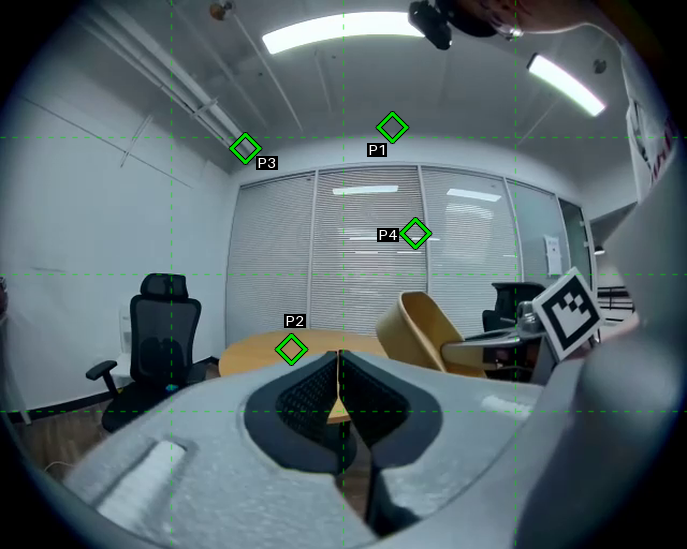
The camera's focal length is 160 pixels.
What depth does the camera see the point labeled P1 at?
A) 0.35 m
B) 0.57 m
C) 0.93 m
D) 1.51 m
D
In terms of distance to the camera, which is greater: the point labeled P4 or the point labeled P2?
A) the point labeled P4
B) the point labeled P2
A
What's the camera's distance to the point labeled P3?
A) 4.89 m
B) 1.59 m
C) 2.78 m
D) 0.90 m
B
